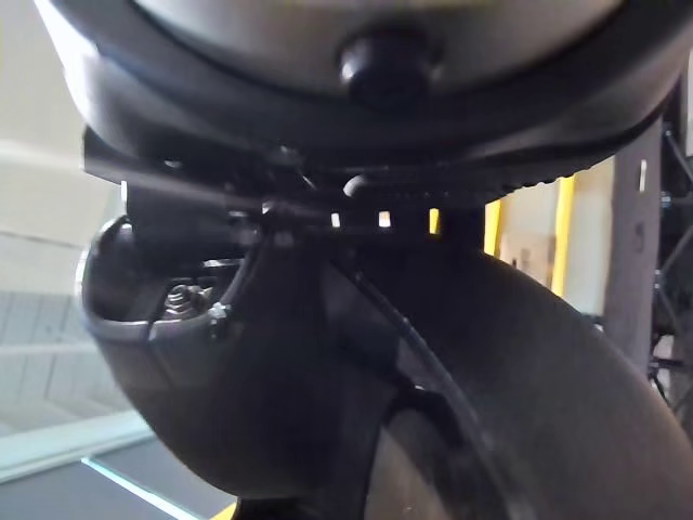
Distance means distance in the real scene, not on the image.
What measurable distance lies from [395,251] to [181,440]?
0.057 meters

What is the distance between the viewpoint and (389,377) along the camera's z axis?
2.46 inches

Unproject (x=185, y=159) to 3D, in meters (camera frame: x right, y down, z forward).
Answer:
(-0.028, -0.018, 0.055)

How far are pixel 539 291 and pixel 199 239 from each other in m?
0.072

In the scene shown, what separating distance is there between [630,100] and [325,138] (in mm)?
43

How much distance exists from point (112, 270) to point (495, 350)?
74mm

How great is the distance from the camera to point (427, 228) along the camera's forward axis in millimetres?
78

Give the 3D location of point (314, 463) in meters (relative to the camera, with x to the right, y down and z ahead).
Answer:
(-0.008, 0.040, 0.066)

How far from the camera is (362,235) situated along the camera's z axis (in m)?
0.069

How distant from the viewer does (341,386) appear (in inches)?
2.53

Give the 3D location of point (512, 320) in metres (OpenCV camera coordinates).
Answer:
(0.032, 0.011, 0.065)

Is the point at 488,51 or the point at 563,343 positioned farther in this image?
the point at 563,343

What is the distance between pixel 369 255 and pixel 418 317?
0.68 inches

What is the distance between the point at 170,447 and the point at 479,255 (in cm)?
7.8

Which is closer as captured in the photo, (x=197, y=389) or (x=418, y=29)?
(x=418, y=29)

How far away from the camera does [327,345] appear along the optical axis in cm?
6.5

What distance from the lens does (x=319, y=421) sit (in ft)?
0.211

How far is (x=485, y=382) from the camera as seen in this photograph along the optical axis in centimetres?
5.4

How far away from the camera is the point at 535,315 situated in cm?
6.7

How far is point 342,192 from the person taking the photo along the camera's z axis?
6.1 cm

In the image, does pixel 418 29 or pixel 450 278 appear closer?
pixel 418 29
